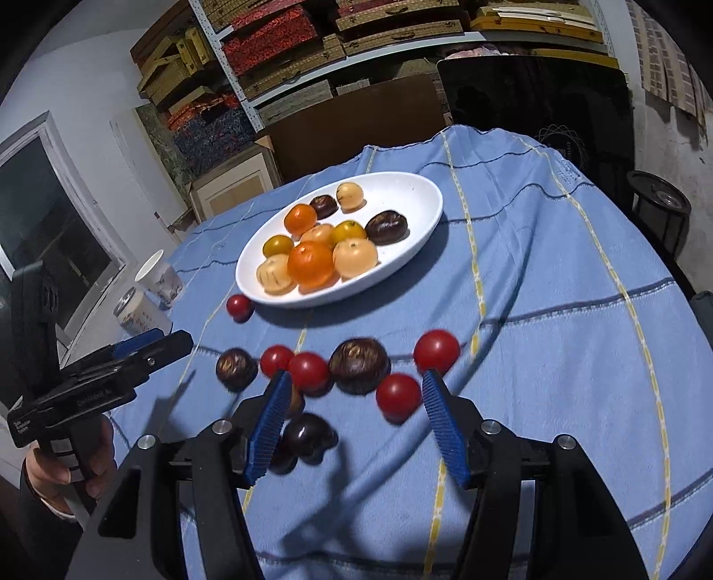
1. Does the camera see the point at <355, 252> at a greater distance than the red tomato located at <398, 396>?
yes
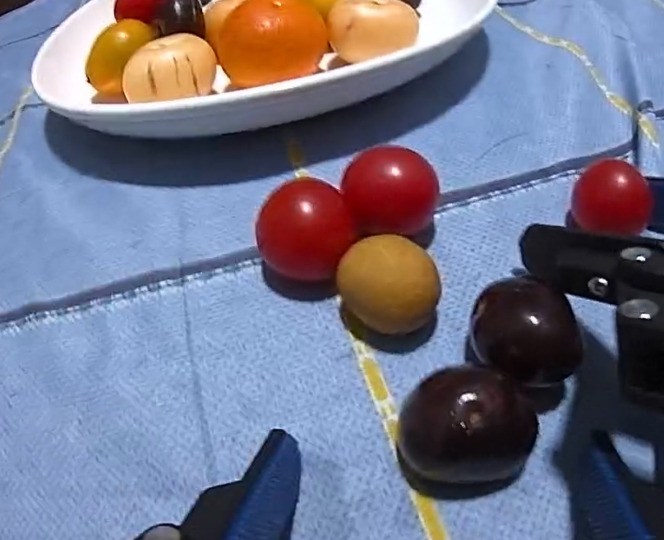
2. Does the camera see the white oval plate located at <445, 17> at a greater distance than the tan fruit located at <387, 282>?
yes
